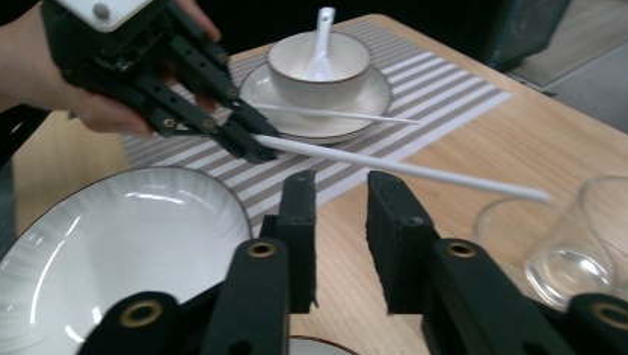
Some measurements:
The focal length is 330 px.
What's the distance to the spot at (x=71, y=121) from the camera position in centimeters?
40.4
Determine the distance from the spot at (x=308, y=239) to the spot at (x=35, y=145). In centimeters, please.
44.2
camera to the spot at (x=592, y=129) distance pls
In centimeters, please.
38.4
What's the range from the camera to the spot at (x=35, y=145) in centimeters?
37.5
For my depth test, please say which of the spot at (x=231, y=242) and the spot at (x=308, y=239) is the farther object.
spot at (x=231, y=242)
